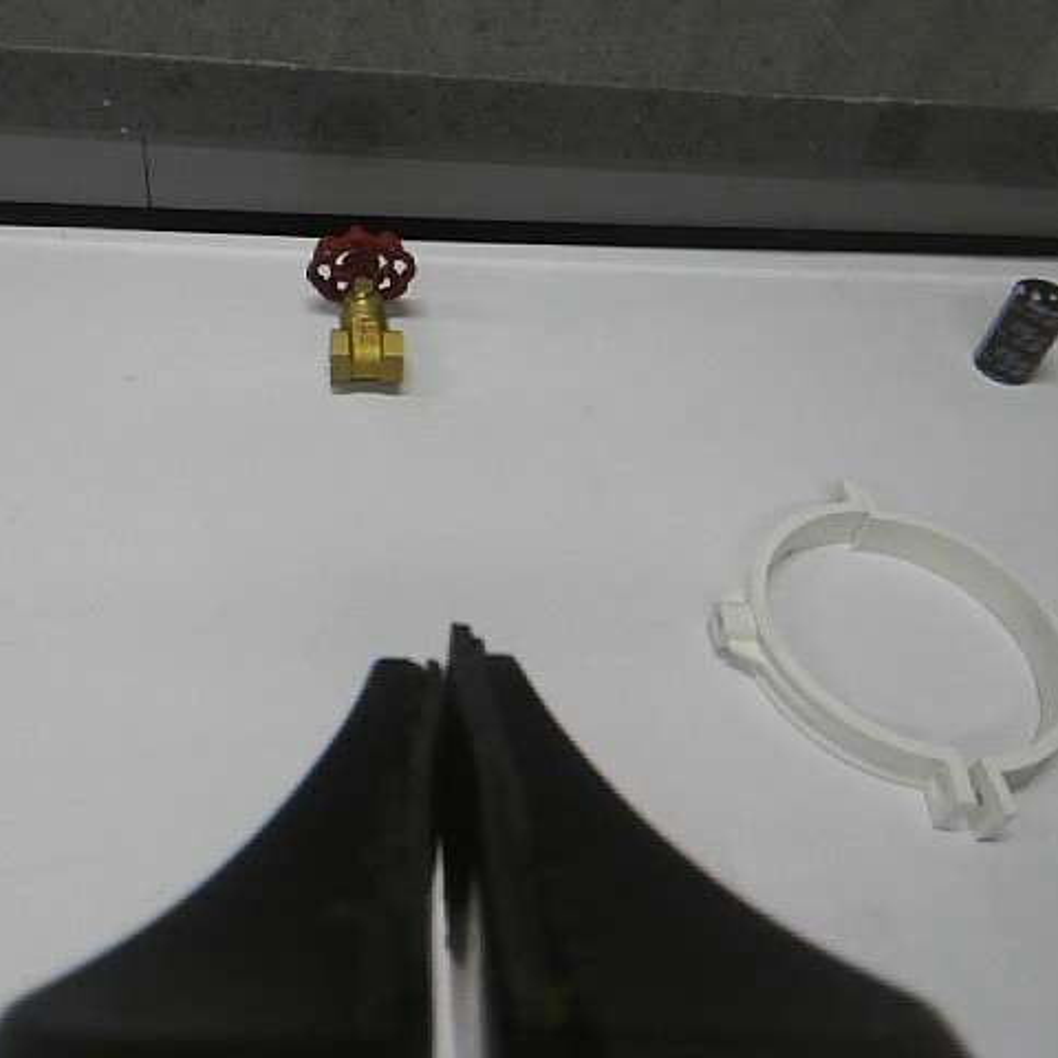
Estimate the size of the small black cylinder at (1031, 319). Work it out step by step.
Physical size ≈ 5.1 cm
Edges: (995, 380), (1052, 286)
Size in pixels = √((1052 − 995)² + (380 − 286)²) = 110 px
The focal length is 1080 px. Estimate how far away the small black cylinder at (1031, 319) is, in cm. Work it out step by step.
Distance from the camera = focal length × physical size / size in pixels = 1080 × 5.1 / 110 = 50.1 cm
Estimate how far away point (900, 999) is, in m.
0.062
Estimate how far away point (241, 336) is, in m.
0.520
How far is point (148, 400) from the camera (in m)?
0.483
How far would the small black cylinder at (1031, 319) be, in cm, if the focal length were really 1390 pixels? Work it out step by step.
Distance from the camera = focal length × physical size / size in pixels = 1390 × 5.1 / 110 = 64.4 cm
